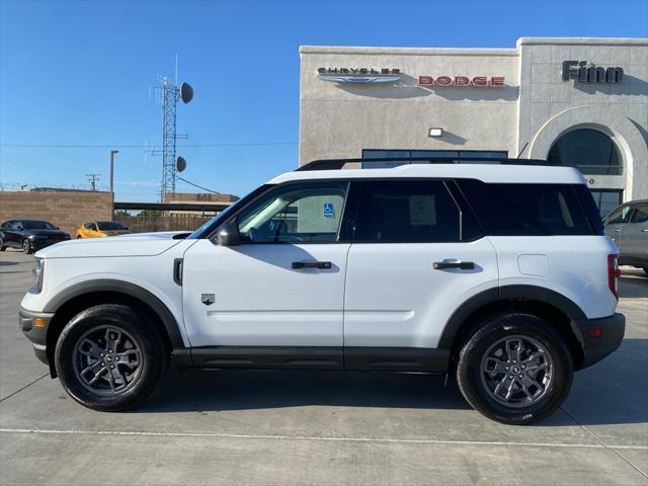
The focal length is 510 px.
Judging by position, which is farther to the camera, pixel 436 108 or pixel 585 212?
pixel 436 108

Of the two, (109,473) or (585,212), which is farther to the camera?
(585,212)

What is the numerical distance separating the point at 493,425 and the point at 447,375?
1.69 feet

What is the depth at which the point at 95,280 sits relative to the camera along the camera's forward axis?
4.10 metres

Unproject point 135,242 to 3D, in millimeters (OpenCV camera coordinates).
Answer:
(-1557, -4, 4199)

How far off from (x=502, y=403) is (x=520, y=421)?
192mm

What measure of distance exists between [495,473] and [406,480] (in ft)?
1.96

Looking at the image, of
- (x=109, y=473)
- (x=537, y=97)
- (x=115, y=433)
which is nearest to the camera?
(x=109, y=473)

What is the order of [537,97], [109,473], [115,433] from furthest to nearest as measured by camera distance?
[537,97]
[115,433]
[109,473]

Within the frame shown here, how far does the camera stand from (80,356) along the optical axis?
13.9ft

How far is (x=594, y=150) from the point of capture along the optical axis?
56.3 ft

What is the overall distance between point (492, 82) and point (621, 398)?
1390 centimetres

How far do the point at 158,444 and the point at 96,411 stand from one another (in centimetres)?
91

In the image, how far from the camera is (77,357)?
421 centimetres

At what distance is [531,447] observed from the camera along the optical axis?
3676 millimetres

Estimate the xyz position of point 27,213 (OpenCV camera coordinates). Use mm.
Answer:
(-20704, -2088, 35594)

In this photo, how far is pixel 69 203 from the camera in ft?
116

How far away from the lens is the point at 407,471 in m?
3.29

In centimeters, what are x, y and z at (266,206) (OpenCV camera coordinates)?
(-47, -31, 422)

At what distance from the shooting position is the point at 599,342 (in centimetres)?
395

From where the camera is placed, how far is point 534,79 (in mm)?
16672

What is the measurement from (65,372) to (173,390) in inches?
38.4

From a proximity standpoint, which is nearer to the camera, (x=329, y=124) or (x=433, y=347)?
(x=433, y=347)
